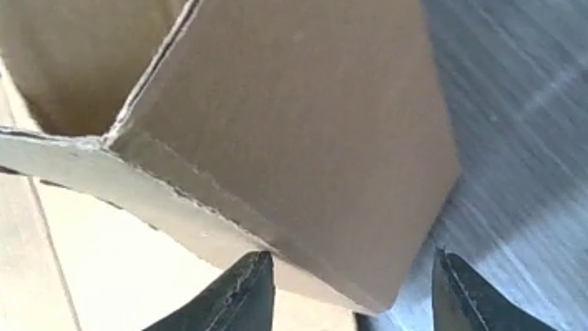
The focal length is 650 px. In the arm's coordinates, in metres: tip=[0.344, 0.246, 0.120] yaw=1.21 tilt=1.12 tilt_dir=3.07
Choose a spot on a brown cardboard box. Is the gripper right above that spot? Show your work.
Brown cardboard box: pixel (178, 77)
Going straight down, the gripper lands at: (499, 272)
Gap right in the image ≈ 0.008 m, after correcting for the viewing angle (in raw pixels, the point is left of the landing spot)
Gap up in the image ≈ 0.024 m
Image right, in the arm's axes = (cos(yaw), sin(yaw)) = (cos(1.21), sin(1.21)) = (0.353, 0.936)
Image up, in the arm's axes = (-sin(yaw), cos(yaw)) = (-0.936, 0.353)
Move = gap right * image right + gap up * image up = 0.008 * (0.353, 0.936) + 0.024 * (-0.936, 0.353) = (-0.020, 0.016) m
Goal = tip + move = (0.344, 0.246) + (-0.020, 0.016) = (0.324, 0.262) m
Distance to move = sqrt((-0.020)^2 + 0.016^2) = 0.026 m
Lined up (within 0.02 m)? 0.026 >= 0.02, so no
